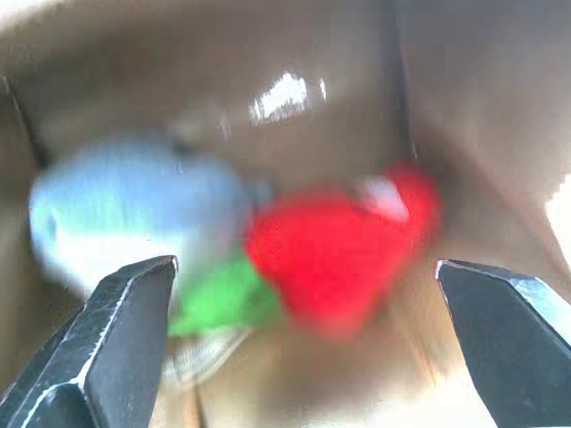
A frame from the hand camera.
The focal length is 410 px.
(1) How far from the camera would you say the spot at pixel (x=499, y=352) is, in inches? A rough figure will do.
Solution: 3 in.
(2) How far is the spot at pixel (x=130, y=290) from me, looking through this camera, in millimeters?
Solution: 77 mm.
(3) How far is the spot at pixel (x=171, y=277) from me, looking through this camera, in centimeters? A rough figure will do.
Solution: 10 cm.
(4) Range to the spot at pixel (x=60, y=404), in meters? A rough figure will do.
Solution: 0.06 m.
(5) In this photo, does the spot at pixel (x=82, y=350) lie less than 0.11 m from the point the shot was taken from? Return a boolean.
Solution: True
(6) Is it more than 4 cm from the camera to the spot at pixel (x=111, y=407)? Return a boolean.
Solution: True
